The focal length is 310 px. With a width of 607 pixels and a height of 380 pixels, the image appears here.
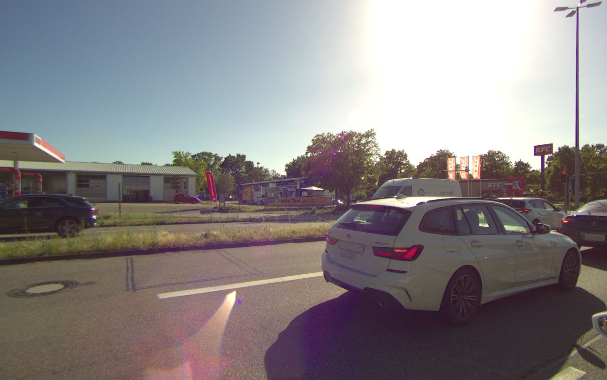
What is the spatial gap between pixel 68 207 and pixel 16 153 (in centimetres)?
3113

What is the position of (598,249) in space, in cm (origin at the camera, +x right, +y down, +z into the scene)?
(813, 152, 863)

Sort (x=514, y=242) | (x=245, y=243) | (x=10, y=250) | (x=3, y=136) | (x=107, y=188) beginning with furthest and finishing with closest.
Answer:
(x=107, y=188) → (x=3, y=136) → (x=245, y=243) → (x=10, y=250) → (x=514, y=242)

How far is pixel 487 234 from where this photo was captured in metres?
3.98

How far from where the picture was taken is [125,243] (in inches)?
298

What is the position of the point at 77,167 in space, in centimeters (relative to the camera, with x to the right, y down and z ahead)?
(-3447, -367, 4709)

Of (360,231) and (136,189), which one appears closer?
(360,231)

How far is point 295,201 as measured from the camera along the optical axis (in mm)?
35474

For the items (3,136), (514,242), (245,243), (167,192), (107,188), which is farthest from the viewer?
(167,192)

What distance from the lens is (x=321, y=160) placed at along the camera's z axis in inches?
1201

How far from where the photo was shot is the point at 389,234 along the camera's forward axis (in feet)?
11.3

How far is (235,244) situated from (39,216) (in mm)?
8490

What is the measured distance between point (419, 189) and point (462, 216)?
13601 millimetres

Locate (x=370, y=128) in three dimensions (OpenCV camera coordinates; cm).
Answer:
(683, -648, 3276)

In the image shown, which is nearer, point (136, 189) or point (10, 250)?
point (10, 250)

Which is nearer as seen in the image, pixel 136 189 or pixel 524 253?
pixel 524 253

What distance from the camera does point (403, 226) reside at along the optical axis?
3.47 m

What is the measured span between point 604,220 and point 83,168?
56524mm

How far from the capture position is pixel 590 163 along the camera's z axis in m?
65.3

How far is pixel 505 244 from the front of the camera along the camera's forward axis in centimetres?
413

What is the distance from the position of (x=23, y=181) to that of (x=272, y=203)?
1109 inches

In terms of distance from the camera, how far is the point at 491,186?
238 ft

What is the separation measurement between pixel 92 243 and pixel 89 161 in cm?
5704
